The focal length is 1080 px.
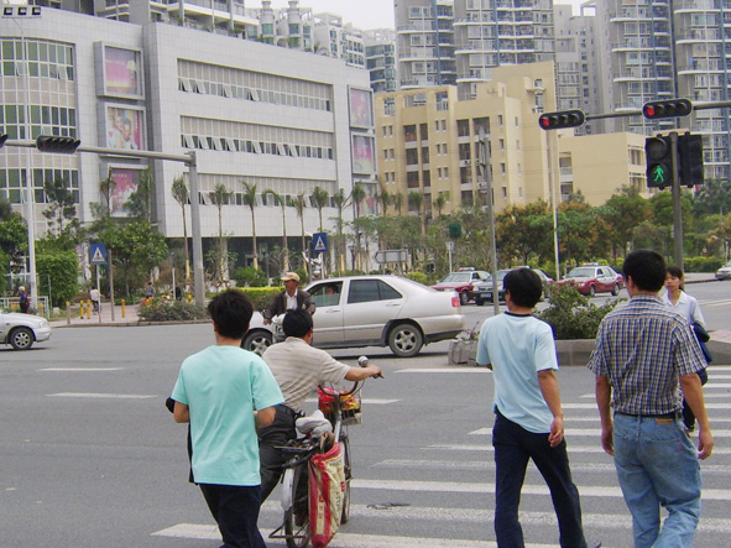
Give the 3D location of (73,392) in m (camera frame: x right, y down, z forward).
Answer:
(-4.56, 1.86, 16.63)

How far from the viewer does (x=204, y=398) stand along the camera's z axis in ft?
17.5

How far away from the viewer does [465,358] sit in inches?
733

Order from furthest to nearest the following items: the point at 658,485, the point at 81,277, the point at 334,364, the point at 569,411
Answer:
the point at 81,277
the point at 569,411
the point at 334,364
the point at 658,485

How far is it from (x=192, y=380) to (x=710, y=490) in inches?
185

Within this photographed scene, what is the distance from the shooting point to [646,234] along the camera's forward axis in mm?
80287

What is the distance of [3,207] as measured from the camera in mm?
58134

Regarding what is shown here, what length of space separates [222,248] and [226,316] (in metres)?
72.3

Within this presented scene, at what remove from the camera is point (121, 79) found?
76.8m

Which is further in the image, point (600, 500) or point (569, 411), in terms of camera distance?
point (569, 411)

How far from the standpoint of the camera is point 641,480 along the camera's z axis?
5.53 meters

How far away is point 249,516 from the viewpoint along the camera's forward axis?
206 inches

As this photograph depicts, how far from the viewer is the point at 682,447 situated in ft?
17.7

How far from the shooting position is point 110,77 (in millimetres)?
75830

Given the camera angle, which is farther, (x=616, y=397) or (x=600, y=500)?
(x=600, y=500)

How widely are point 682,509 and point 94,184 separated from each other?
235ft

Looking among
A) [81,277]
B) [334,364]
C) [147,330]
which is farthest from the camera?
[81,277]

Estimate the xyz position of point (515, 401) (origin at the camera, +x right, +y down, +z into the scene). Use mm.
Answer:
(837, 716, 6177)

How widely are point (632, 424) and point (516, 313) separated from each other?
1110 millimetres

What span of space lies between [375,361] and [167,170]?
201ft

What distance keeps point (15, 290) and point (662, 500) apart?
4901 cm

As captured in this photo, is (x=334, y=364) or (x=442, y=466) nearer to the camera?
(x=334, y=364)

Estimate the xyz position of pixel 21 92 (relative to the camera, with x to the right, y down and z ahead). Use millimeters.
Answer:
(-22713, -12029, 69790)
